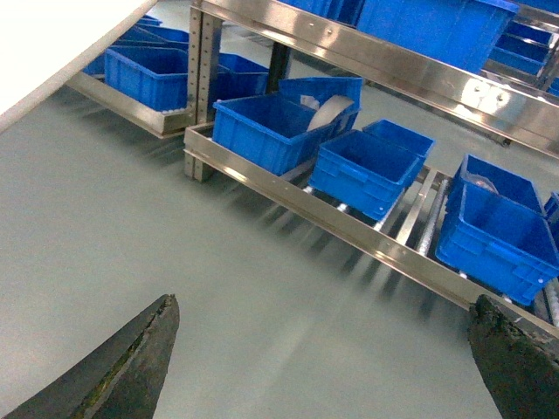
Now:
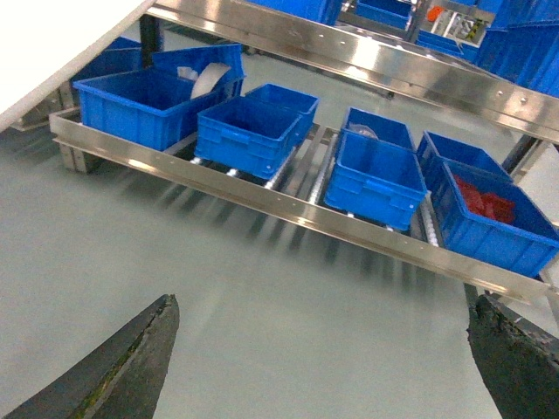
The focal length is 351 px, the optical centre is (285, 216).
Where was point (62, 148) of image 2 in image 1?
[186, 157]
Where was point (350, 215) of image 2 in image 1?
[463, 275]
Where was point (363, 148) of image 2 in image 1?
[483, 203]
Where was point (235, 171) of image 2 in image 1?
[345, 206]
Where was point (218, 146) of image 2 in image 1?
[334, 179]
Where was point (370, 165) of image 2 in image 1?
[488, 222]
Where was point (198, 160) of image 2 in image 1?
[310, 189]
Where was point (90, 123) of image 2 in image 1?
[219, 140]
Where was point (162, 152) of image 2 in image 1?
[278, 177]
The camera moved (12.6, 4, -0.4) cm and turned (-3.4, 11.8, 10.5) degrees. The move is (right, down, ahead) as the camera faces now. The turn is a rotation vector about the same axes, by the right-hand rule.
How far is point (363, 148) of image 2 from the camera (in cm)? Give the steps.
Same point in image 1: (483, 203)
Lens distortion: small
Without the rotation = (483, 203) rotated by (3.4, -11.8, -10.5) degrees = (391, 157)
Parallax in x = 391 − 363 = 28 px
Pixels from centre = 391 − 285 = 106 px
Depth = (focal length × move right − pixels from centre × move ahead) / parallax = (351 × 12.6 − 106 × (-0.4)) / 28 = (4422.6 − (-42.4)) / 28 = 4465 / 28 = 159.5 cm
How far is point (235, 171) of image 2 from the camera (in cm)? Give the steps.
Same point in image 1: (345, 206)
Lens distortion: small
Without the rotation = (345, 206) rotated by (3.4, -11.8, -10.5) degrees = (268, 181)
Parallax in x = 268 − 235 = 33 px
Pixels from centre = 268 − 285 = -17 px
Depth = (focal length × move right − pixels from centre × move ahead) / parallax = (351 × 12.6 − (-17) × (-0.4)) / 33 = (4422.6 − 6.8) / 33 = 4415.8 / 33 = 133.8 cm
